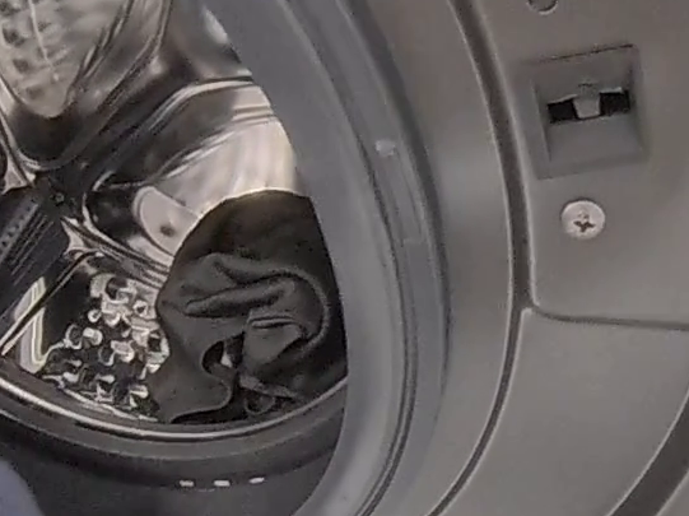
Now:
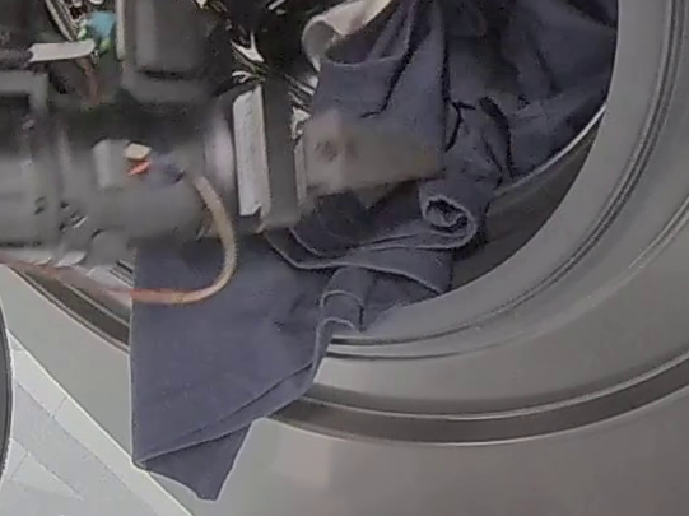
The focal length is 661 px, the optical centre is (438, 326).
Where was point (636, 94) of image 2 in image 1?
[379, 358]
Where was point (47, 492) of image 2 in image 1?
out of view
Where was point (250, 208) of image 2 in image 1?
moved
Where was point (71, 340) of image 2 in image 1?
out of view
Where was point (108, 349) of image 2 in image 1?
out of view
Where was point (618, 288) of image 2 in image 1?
out of view
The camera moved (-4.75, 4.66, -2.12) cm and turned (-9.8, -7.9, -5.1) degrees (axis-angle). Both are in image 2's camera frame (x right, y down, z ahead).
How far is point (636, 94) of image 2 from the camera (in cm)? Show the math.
Match in image 1: (379, 358)
Lens distortion: too large to triangulate
Estimated depth ≈ 17.5 cm
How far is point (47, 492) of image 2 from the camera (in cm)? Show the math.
Match in image 1: out of view, so can't triangulate
Estimated depth ≈ 76.4 cm
